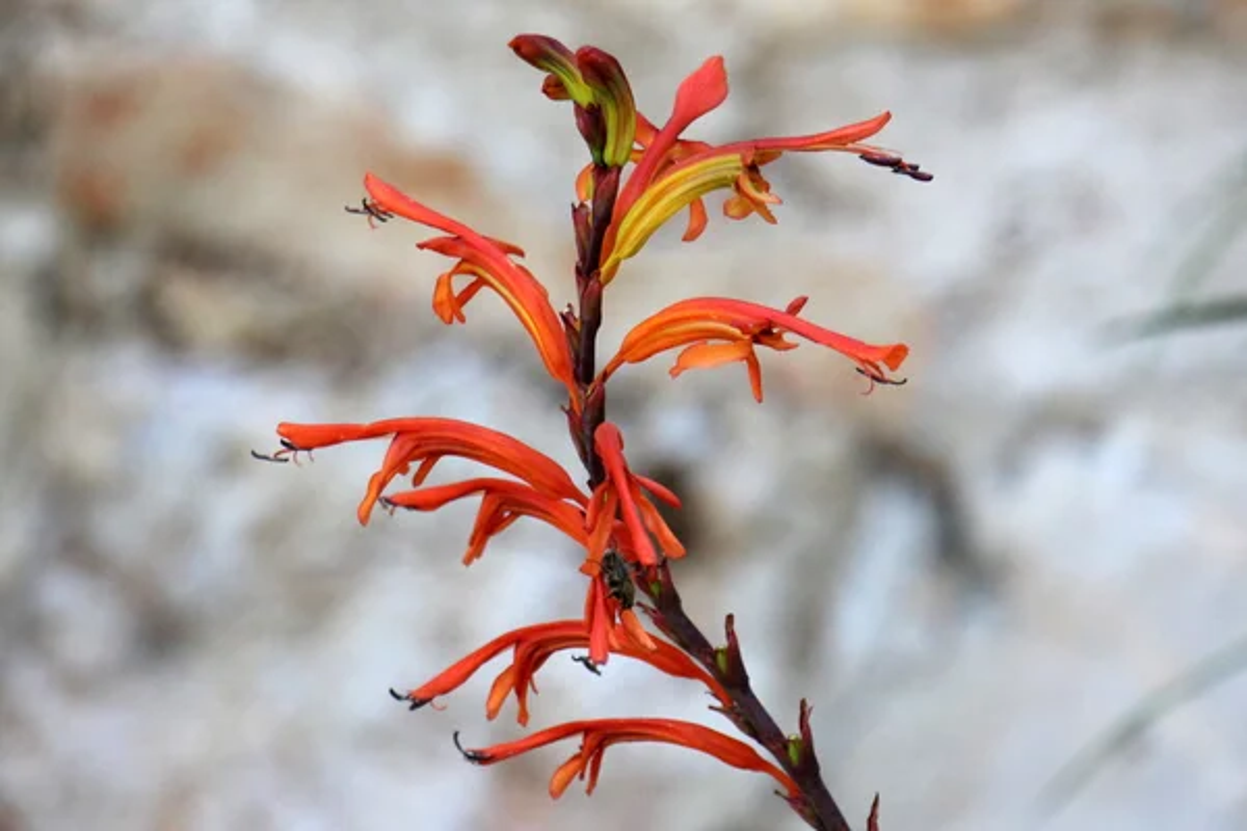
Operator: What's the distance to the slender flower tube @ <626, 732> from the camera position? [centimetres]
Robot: About 33.1 cm.
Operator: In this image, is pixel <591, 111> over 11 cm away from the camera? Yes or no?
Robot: Yes.
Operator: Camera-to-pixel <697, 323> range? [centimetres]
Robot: About 30.3 cm.
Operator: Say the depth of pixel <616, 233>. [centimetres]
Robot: About 30.2 cm.
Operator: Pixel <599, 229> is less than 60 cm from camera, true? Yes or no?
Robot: Yes.
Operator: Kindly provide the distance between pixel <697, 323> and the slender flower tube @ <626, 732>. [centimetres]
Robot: About 6.8 cm.
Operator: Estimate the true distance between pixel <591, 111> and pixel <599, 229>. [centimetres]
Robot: About 1.6 cm.
